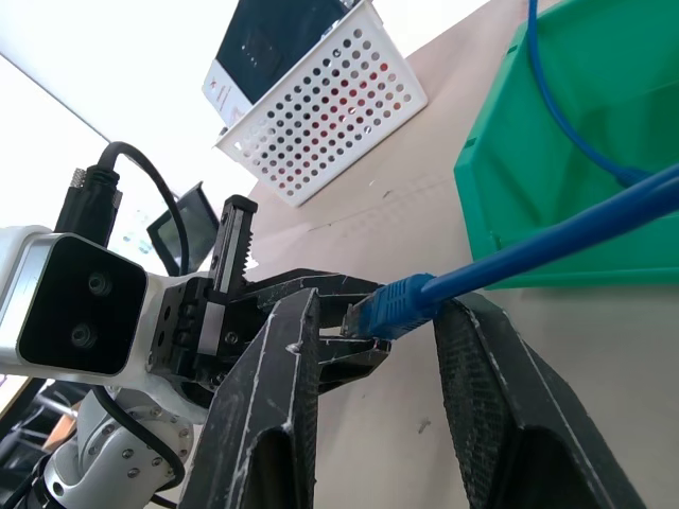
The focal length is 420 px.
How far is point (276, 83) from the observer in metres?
0.504

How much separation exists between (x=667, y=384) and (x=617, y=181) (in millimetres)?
112

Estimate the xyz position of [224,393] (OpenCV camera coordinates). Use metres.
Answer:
(-0.017, 0.021, 0.064)

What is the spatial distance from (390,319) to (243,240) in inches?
3.93

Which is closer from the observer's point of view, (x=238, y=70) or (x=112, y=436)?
(x=112, y=436)

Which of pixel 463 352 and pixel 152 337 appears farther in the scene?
pixel 152 337

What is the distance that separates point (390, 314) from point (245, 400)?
0.136ft

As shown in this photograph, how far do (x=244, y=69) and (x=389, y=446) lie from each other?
47.8 centimetres

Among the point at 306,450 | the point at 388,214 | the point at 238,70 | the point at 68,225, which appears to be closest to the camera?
the point at 306,450

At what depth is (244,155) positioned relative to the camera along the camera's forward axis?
0.534 meters

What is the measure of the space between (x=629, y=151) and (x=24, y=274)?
28.1cm

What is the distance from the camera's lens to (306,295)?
0.294 ft

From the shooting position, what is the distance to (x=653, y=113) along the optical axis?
23.1 cm

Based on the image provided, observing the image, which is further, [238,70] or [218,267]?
[238,70]

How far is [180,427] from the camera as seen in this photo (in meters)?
0.260

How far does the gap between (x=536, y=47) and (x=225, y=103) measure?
16.57 inches

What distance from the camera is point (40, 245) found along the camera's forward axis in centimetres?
13.0

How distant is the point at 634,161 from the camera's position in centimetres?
21.9

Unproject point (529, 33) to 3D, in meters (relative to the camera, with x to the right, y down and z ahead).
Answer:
(0.112, -0.127, 0.236)

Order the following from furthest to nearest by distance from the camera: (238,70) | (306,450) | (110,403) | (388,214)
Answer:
(238,70) → (388,214) → (110,403) → (306,450)

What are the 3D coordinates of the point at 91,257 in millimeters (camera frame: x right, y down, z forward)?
(-82, 1, 141)

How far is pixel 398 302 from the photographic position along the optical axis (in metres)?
0.091

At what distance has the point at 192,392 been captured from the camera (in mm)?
174
